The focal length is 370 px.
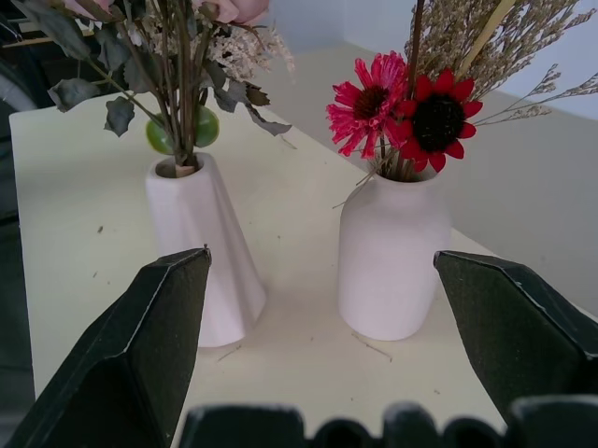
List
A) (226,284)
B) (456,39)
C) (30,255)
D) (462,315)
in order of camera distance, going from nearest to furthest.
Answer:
(462,315) < (456,39) < (226,284) < (30,255)

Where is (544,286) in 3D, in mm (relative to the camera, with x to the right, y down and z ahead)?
(48, 12, 70)

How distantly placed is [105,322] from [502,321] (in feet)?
0.248

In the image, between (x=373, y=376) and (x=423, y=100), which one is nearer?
(x=423, y=100)

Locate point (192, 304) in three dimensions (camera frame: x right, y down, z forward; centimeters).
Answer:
(-2.4, 1.9, 8.6)

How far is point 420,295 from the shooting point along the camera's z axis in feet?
0.857

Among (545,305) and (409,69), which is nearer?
(545,305)

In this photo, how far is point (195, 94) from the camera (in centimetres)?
20.4

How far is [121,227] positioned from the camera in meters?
0.411

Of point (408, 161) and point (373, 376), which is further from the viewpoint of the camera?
point (373, 376)

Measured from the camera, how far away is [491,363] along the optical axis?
0.257 ft

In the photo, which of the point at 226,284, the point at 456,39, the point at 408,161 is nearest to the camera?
the point at 456,39

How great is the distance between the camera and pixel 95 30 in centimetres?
17.9

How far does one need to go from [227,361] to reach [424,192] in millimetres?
189

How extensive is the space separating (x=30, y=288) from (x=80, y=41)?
0.264 m

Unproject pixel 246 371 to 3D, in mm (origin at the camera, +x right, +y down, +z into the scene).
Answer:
(-36, 112, 276)

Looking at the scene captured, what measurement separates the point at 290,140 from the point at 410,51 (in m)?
0.395

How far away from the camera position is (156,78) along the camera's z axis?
0.195 metres

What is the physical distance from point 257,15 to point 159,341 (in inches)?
6.66

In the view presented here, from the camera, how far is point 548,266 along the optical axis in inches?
13.77

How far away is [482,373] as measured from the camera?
8.2cm

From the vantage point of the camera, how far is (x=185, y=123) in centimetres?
21.2

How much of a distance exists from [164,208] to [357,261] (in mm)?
131
